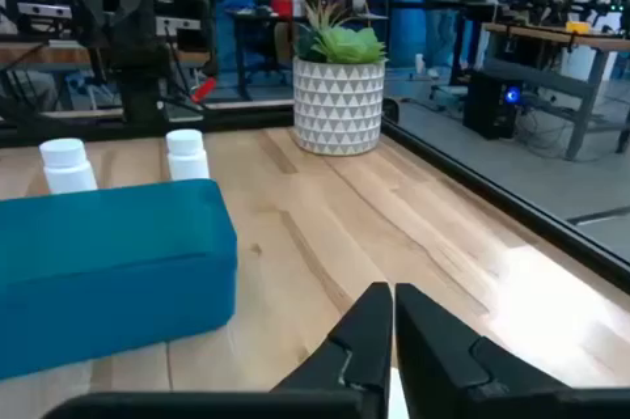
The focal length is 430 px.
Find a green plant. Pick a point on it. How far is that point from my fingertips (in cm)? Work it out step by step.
Where the fingertips would meet: at (402, 305), depth ~ 10.9 cm
Green plant: at (329, 43), depth ~ 56.4 cm
Ahead = object depth - fingertip depth = 56.4 - 10.9 = 45.5 cm
Right of the fingertips ~ -5.3 cm
Down from the fingertips ~ -26.9 cm
Distance = sqrt(ahead**2 + right**2 + down**2) = sqrt(45.5**2 + (-5.3)**2 + (-26.9)**2) = 53.1 cm
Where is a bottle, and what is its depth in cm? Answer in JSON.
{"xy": [67, 168], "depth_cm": 40.8}
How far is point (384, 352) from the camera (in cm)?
6.9
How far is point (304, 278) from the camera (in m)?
0.360
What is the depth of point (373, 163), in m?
0.606
